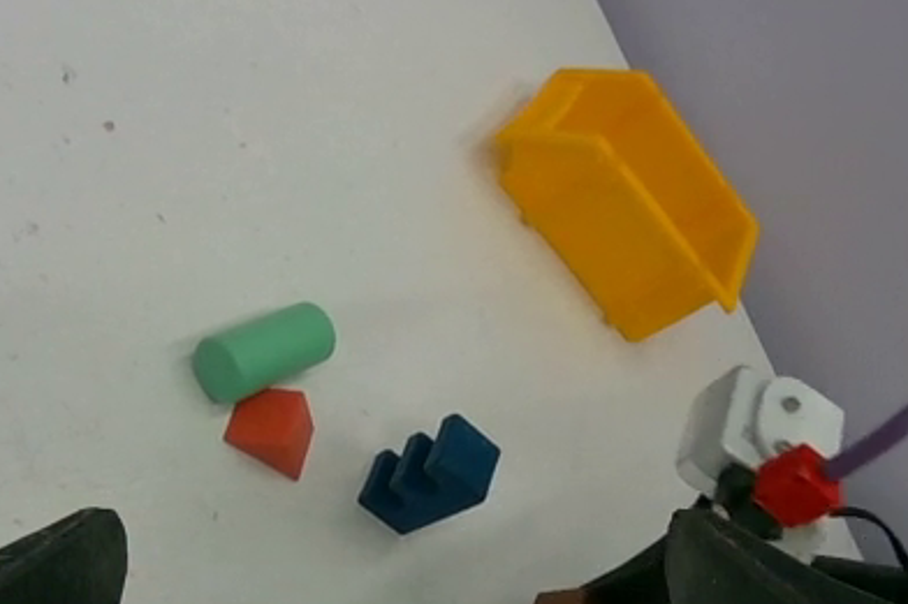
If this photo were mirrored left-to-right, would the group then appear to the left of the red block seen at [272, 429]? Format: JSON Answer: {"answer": "yes"}
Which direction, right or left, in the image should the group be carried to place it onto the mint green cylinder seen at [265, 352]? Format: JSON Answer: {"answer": "left"}
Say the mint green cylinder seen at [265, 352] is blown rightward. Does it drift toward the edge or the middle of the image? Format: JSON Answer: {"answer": "the middle"}
